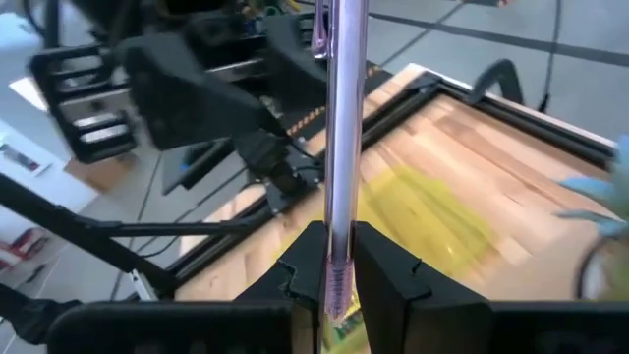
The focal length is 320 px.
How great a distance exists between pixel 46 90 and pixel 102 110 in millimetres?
23

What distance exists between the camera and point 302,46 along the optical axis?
0.192m

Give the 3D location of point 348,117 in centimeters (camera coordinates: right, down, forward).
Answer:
(1.1, -1.8, 9.7)

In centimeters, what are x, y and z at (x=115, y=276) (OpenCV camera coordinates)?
(-162.3, 81.5, 261.5)

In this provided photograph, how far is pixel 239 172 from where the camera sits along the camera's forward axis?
2.909 meters

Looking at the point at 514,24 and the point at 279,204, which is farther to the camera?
the point at 514,24

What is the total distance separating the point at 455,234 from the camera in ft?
1.420

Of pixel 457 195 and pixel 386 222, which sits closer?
pixel 457 195

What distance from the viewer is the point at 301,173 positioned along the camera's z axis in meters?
0.691

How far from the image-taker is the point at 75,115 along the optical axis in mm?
153

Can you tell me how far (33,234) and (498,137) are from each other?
17.096 ft

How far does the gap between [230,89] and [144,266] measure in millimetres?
653

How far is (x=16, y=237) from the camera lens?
12.723 ft

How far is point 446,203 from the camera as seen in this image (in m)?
0.473

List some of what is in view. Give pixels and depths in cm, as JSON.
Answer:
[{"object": "thin purple pen", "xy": [338, 117], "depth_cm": 9.7}]

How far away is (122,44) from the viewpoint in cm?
15.4

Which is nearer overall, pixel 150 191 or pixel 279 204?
pixel 279 204

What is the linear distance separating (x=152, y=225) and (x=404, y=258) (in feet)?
2.186
